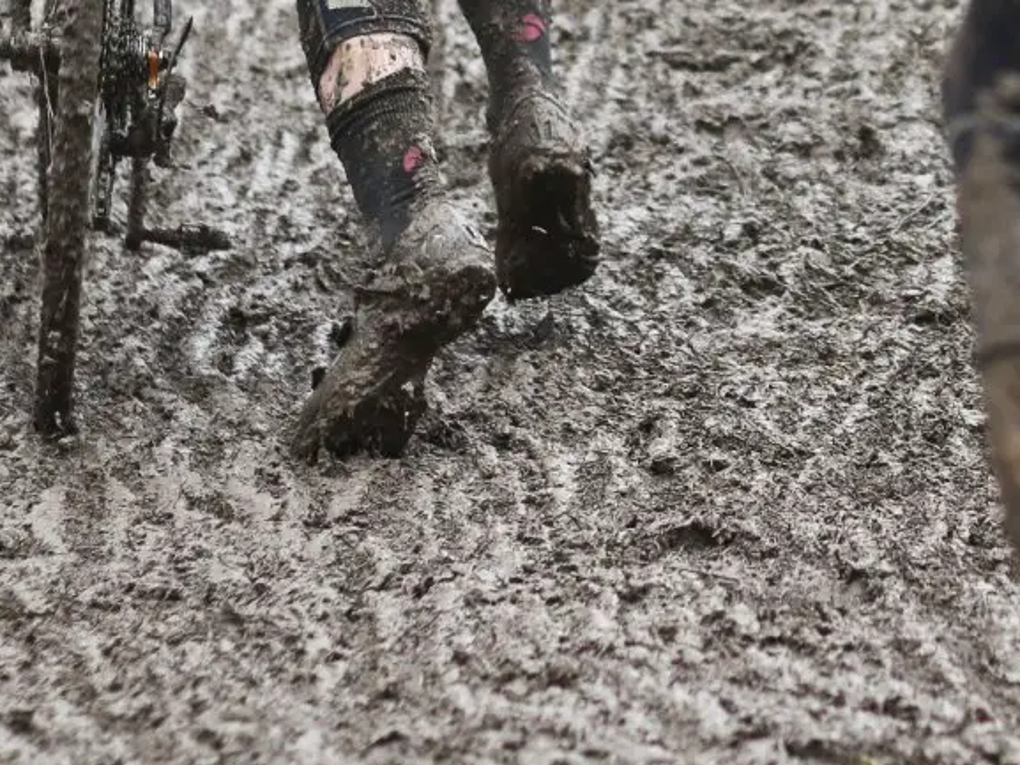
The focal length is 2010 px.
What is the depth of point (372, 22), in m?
1.907
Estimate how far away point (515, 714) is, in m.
1.550
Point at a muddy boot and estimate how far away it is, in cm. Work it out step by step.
Location: (398, 336)
Endpoints: (313, 456), (465, 219)
Span in pixels = sqrt((465 - 313)**2 + (456 - 219)**2) = 282 px
Actual span ~ 25.9 cm
Distance from the camera = focal length * actual span / span in pixels = 2010 * 25.9 / 282 = 184.6 cm
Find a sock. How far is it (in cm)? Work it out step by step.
Location: (388, 149)
Endpoints: (388, 76), (388, 251)
Span in pixels = 251 - 76 = 175 px
Actual span ~ 16.6 cm
Distance from the camera = focal length * actual span / span in pixels = 2010 * 16.6 / 175 = 190.7 cm
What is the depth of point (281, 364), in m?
2.149
